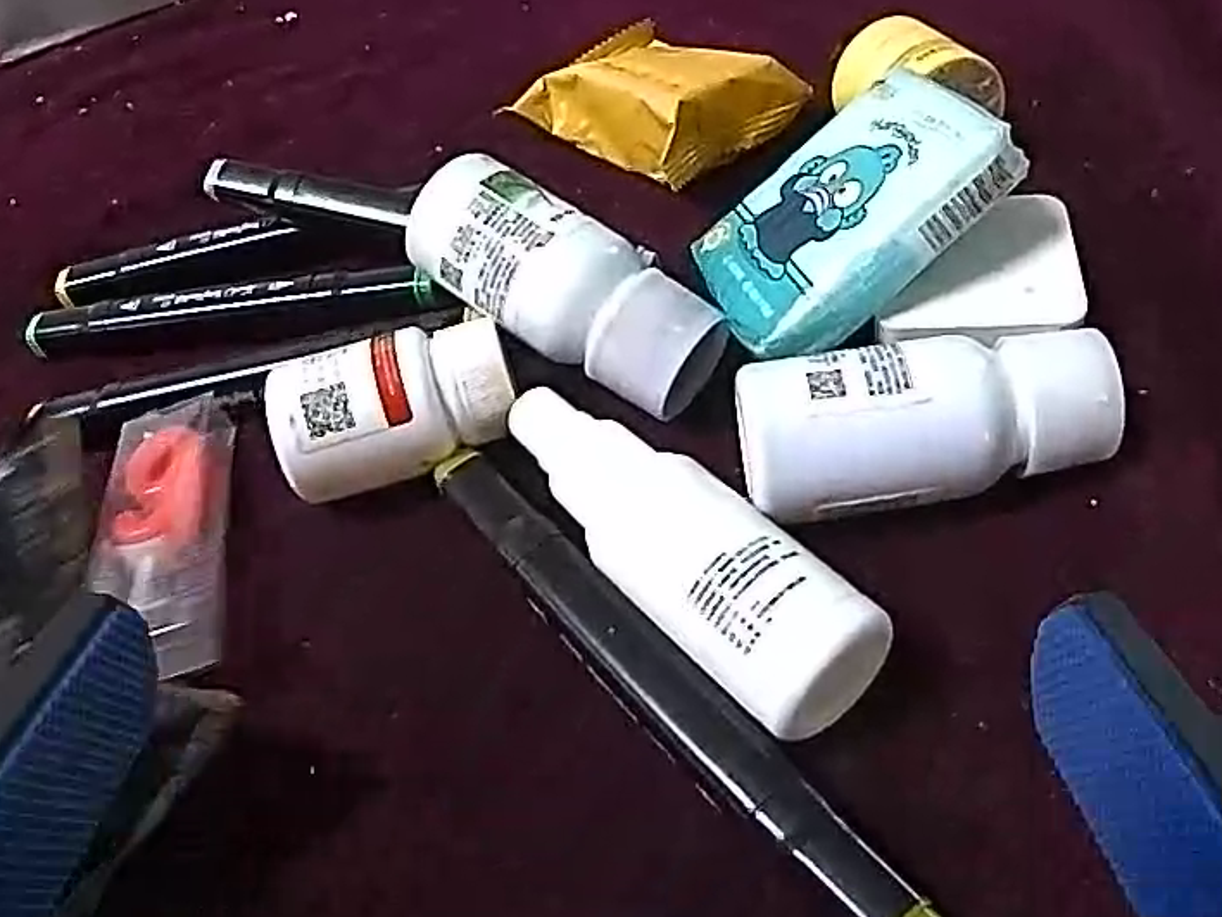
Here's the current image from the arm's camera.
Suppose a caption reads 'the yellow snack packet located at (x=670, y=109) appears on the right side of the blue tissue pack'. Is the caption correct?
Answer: No.
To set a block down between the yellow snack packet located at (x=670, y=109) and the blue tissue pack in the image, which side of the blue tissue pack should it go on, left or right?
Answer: Left.
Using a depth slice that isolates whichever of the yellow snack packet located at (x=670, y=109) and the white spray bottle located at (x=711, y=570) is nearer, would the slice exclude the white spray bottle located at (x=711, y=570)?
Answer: No.
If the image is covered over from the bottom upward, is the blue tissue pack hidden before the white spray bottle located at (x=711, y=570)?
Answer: No.
